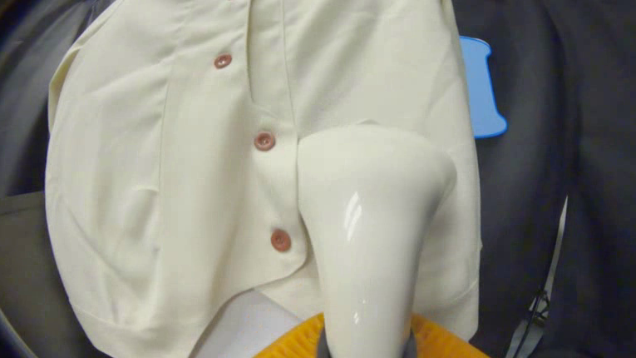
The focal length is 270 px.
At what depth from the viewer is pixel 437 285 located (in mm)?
163

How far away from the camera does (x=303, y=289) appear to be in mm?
170

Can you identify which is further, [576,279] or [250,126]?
[576,279]

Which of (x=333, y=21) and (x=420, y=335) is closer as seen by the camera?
(x=420, y=335)

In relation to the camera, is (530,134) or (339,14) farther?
(530,134)

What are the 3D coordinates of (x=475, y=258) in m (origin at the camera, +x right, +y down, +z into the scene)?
(0.114, 0.066, 0.168)

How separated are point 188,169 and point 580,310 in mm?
1071

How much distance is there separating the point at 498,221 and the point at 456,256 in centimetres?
49.4

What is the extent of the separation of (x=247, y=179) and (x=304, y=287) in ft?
0.297

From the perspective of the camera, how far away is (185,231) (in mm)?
165

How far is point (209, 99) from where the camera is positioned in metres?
0.181

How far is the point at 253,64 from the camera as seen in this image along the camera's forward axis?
186 millimetres

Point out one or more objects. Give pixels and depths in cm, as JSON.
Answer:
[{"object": "steamer", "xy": [364, 241], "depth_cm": 11.2}, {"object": "shirt", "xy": [181, 141], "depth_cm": 17.7}, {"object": "orange ribbed mat", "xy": [443, 350], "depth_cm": 8.3}, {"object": "second-lowest button", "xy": [263, 140], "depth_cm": 18.3}]

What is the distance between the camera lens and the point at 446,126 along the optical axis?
0.581 feet

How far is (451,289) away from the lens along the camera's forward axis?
0.162m

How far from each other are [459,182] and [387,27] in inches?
6.28

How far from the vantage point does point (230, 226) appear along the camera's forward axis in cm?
16.8

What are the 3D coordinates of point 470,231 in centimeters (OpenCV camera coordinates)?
(10.9, 4.3, 17.0)
